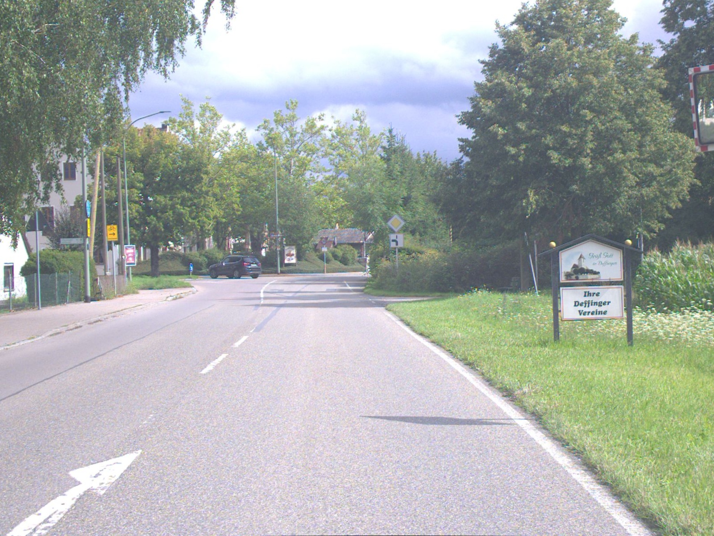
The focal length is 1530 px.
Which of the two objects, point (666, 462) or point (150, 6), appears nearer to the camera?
point (666, 462)

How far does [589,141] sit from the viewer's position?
155 feet

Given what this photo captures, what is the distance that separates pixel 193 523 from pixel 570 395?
691 cm

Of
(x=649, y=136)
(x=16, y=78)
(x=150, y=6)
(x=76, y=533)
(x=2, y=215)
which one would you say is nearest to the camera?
(x=76, y=533)

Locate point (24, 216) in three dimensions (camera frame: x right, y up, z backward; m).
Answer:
(-7.64, 1.17, -35.25)

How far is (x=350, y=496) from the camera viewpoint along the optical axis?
9200 mm

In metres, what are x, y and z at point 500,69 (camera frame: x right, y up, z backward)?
(4.84, 6.65, -51.41)

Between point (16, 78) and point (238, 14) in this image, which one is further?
point (238, 14)

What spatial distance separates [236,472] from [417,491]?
142 cm

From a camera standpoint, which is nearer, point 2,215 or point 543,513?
point 543,513

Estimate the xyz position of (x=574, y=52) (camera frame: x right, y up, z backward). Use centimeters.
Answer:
(681, 669, -4770)

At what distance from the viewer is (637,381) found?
1691 cm

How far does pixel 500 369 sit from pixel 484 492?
346 inches

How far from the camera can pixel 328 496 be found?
9213 mm

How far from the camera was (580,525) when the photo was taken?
8339 mm

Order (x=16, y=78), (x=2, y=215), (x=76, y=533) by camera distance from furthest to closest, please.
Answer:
(x=2, y=215) → (x=16, y=78) → (x=76, y=533)

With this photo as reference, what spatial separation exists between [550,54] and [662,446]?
130 feet

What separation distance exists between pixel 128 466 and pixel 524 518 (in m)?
3.18

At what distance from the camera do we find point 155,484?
969 cm

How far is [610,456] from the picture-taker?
34.5 ft

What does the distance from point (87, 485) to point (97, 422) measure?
372cm

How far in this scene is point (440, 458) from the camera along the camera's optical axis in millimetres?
10937

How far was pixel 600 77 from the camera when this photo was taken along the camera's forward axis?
155 feet
